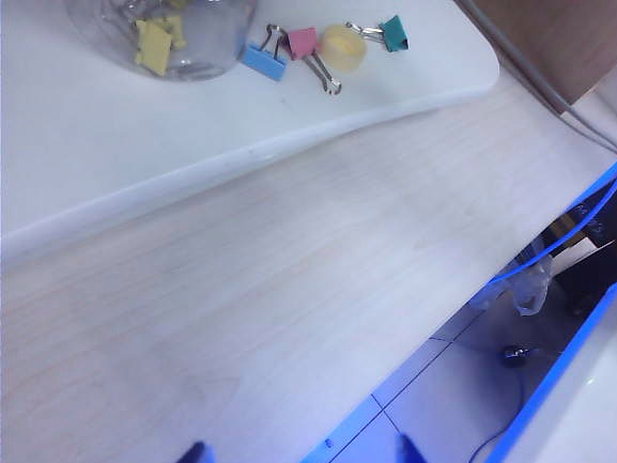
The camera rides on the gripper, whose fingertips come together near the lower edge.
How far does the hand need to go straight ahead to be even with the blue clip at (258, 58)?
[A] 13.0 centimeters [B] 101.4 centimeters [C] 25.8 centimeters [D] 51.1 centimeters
C
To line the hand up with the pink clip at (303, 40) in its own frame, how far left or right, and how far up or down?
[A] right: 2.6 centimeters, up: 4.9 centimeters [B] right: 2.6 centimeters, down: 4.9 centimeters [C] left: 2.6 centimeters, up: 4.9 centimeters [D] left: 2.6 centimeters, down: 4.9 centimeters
C
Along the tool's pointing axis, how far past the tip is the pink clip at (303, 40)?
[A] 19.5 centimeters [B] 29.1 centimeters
B
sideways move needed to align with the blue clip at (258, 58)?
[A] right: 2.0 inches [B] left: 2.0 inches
B
